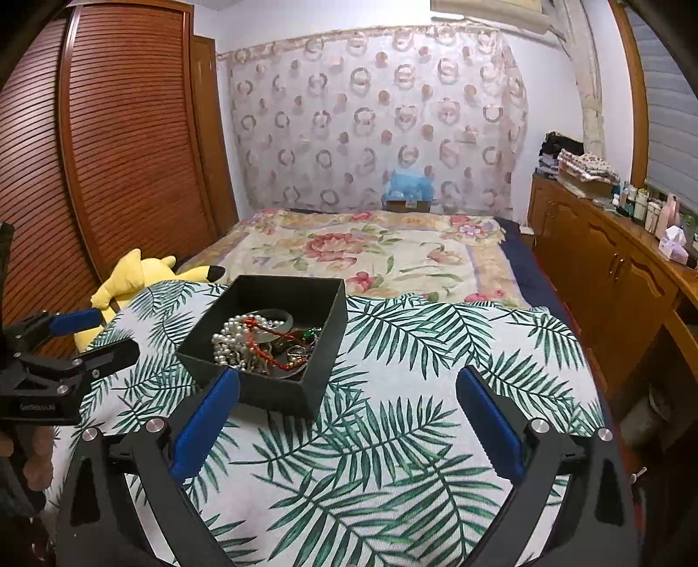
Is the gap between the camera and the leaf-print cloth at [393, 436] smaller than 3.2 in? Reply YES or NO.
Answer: NO.
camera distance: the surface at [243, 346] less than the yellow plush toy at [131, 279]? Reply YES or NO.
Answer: YES.
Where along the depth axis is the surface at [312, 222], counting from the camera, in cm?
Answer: 136.7
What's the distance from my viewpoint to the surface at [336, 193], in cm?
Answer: 203.7
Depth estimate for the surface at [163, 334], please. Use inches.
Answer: 12.0
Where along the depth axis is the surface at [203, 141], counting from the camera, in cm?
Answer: 107.9
